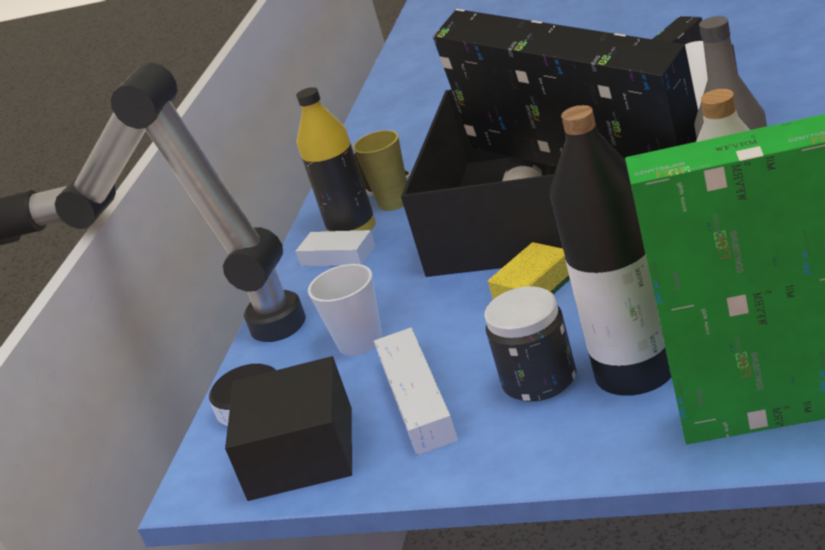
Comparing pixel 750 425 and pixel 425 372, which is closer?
pixel 750 425

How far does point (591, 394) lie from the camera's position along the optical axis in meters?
1.46

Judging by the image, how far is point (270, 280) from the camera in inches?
66.90

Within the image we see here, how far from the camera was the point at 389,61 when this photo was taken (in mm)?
2426

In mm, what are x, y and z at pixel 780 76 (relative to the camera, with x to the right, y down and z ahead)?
(527, -284, 1973)

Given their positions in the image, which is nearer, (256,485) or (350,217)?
(256,485)

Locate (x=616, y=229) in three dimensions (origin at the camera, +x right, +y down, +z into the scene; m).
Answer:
(0.199, -0.045, 1.340)

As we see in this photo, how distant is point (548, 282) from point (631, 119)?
0.21 meters

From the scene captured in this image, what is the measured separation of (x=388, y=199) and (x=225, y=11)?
4334 millimetres

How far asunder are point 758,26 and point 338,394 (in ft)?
3.40

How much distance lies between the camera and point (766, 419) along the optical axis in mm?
1332

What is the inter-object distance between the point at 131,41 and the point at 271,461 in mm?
4894

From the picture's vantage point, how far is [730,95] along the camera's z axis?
1.27 metres

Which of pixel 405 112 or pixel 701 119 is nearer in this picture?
pixel 701 119

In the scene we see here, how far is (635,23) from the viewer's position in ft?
7.47

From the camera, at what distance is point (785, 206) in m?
1.21

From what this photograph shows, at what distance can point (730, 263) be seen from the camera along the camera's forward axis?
1.24m
